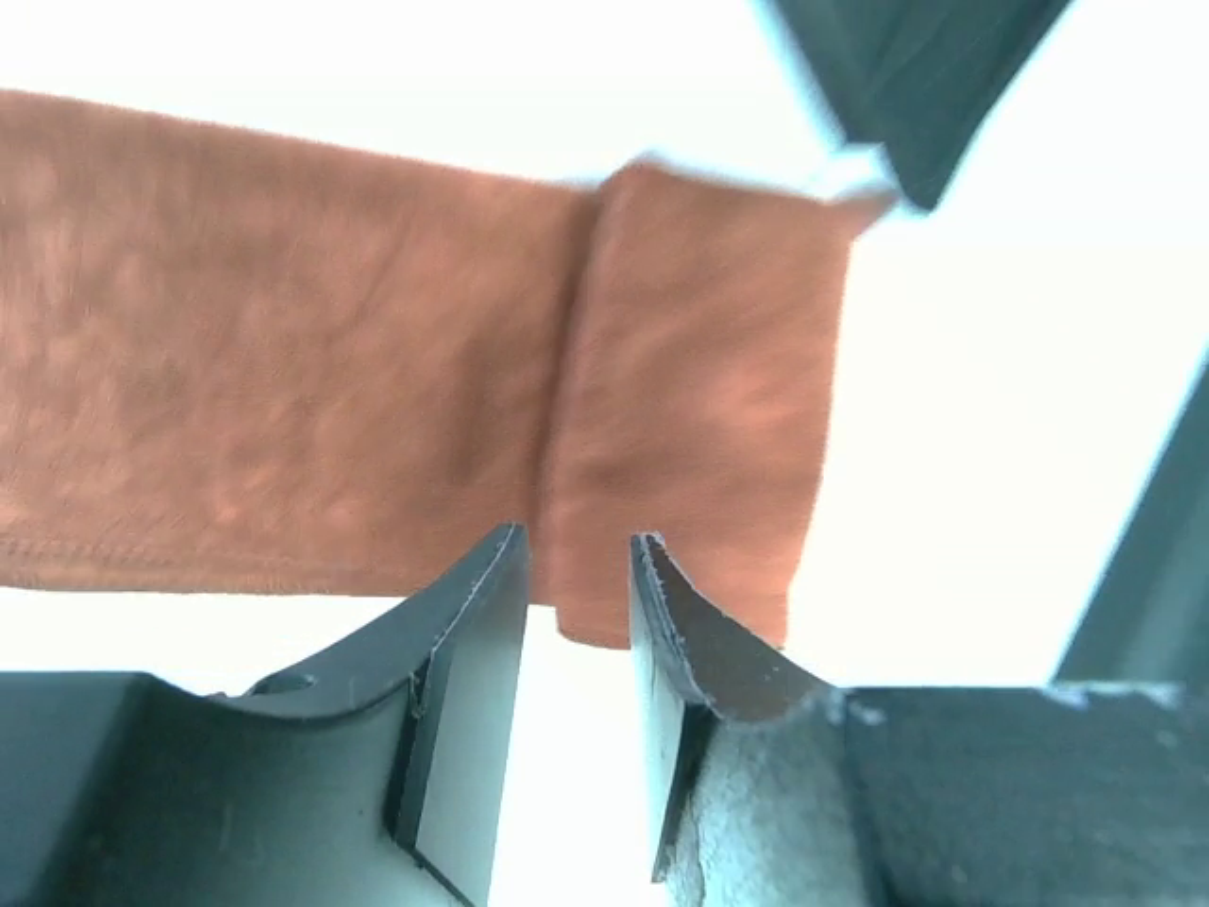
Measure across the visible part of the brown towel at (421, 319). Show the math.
Actual size: about 14.5 cm
Endpoints: (391, 593), (439, 167)
Size in the image = sqrt((439 - 391)^2 + (593 - 167)^2) = 429 px
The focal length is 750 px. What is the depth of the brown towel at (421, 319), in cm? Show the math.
Distance = focal length * actual size / size in the image = 750 * 14.5 / 429 = 25.3 cm
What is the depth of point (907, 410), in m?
0.29
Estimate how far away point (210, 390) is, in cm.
24.0
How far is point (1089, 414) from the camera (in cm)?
30.1
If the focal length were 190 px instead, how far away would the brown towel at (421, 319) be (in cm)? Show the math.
Distance = focal length * actual size / size in the image = 190 * 14.5 / 429 = 6.4 cm
